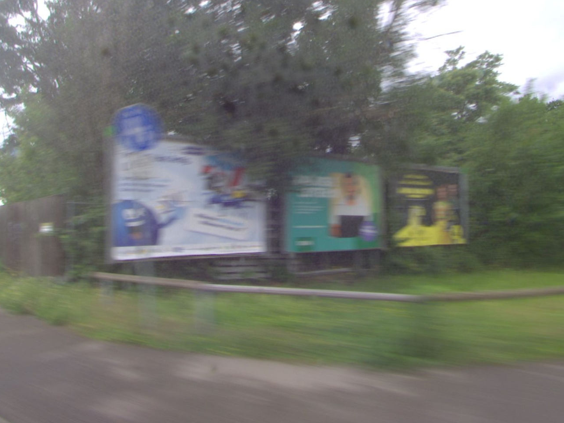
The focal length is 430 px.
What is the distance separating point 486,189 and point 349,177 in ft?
20.5

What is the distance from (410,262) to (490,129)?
6.85 metres

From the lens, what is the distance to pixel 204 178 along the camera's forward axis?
9.88 meters

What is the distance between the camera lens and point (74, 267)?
28.2 feet

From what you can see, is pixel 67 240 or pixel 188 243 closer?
pixel 67 240

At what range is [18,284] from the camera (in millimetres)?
7773

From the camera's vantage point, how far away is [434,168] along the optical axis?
14808 mm

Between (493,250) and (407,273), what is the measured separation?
3.86 metres

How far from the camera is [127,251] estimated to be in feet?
28.8

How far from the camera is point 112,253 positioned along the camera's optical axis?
338 inches

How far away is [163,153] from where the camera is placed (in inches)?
367

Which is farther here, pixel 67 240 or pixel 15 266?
pixel 15 266

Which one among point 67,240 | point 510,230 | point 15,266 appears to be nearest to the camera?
point 67,240

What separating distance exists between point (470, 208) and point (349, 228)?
9423 mm

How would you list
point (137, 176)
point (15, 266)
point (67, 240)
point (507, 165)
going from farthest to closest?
point (507, 165), point (15, 266), point (67, 240), point (137, 176)

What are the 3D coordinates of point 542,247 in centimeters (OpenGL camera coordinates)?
(873, -116, -1445)

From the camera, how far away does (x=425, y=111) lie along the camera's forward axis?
9.54m

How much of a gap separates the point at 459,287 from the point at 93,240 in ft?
27.7

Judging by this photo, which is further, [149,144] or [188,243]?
[188,243]

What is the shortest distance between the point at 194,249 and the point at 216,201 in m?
1.19

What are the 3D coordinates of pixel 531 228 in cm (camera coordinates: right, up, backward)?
(847, -54, -1465)

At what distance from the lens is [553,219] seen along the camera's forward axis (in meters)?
14.1

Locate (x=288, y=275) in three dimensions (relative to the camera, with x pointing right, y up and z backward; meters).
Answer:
(0.16, -1.60, -11.19)
